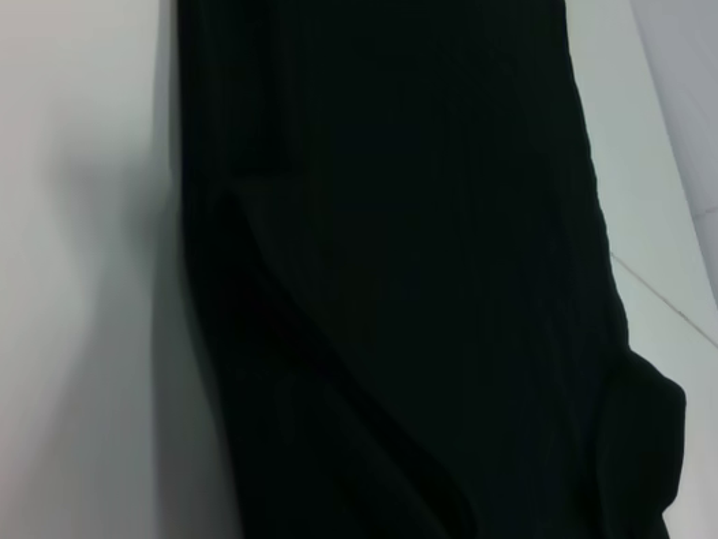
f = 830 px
[request] What is the depth value of the surface at [382, 11]?
A) 31 cm
B) 47 cm
C) 73 cm
[reply] B) 47 cm
[request] Is the table at pixel [21, 292] further away from the camera than the shirt at pixel [415, 292]?
A) Yes
B) No
[reply] B) No
[request] If you measured from the camera, would the surface at [48, 59] or the surface at [176, 133] be closer?
A) the surface at [176, 133]
B) the surface at [48, 59]
[reply] B) the surface at [48, 59]
[request] How much distance separates the camera from the surface at [526, 459]?
A) 43 cm
B) 20 cm
[reply] A) 43 cm
[request] the surface at [214, 119] further from lens than the surface at [621, 300]
A) No
B) Yes
[reply] A) No
[request] Work out how far the surface at [355, 78] is from the camera's viewpoint.
A) 132 cm
B) 42 cm
C) 61 cm
D) 90 cm
[reply] B) 42 cm
